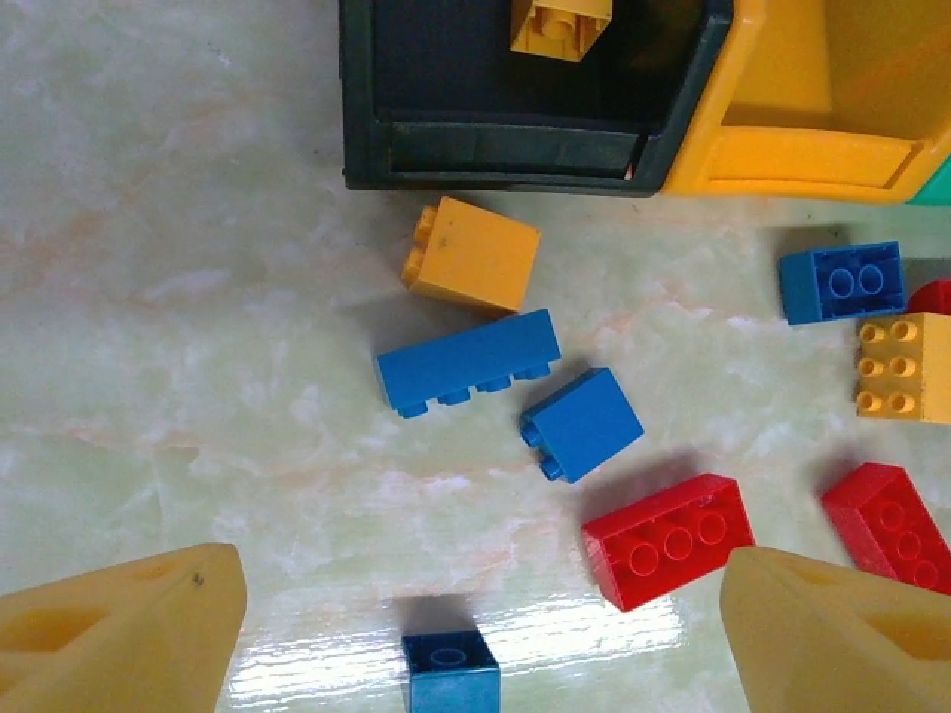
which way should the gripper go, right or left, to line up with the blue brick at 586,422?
Right.
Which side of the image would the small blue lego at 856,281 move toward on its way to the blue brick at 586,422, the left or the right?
Left.
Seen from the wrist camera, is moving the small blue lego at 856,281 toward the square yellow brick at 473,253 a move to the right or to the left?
Left.
